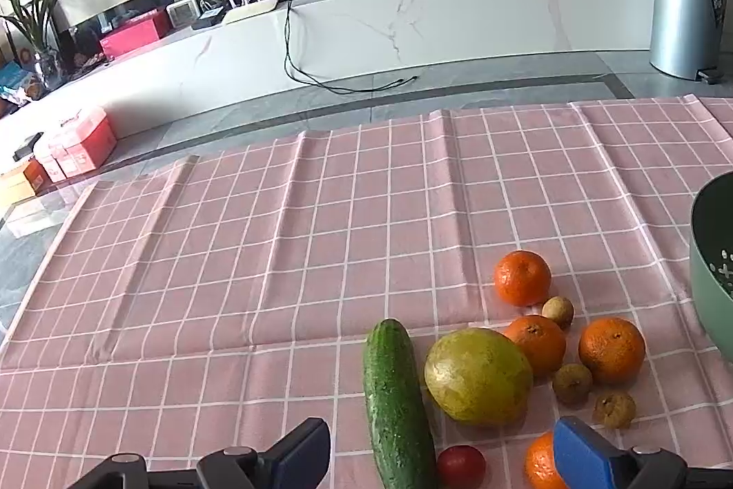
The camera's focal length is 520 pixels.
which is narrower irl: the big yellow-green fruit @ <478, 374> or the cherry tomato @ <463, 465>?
cherry tomato
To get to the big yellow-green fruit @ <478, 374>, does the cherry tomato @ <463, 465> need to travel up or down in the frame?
up
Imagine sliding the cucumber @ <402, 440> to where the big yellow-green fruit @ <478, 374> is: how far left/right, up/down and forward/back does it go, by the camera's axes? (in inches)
right by 1.8, up by 1.6, back by 0.1
